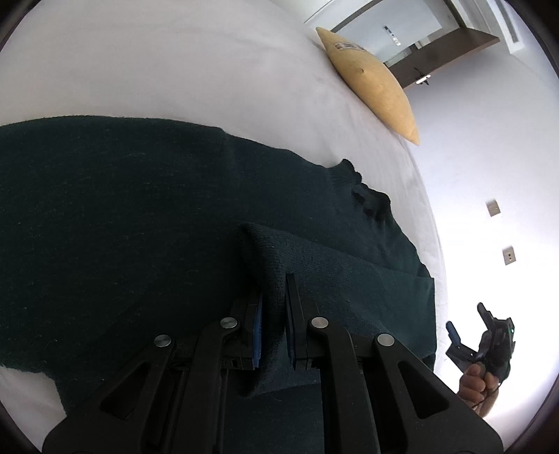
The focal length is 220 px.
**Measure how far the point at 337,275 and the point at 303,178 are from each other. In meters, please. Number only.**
0.101

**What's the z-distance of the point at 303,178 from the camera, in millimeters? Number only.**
216

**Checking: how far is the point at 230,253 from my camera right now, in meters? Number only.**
0.139

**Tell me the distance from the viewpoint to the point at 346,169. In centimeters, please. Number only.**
28.2

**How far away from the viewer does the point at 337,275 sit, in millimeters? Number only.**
179

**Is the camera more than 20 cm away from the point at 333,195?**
Yes

